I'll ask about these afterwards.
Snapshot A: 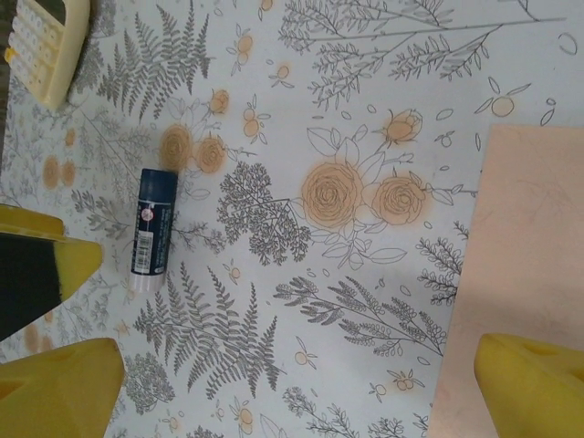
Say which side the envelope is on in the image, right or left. Right.
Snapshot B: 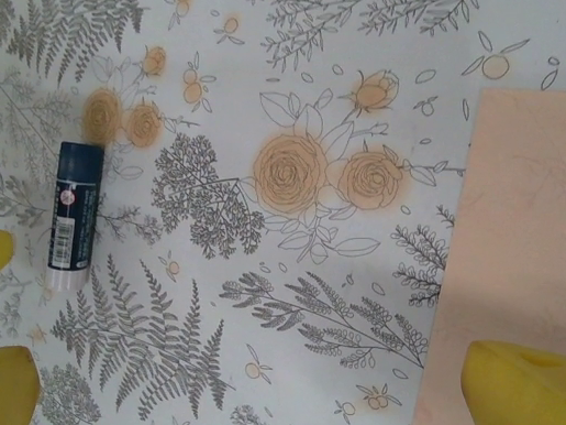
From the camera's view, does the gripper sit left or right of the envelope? Left.
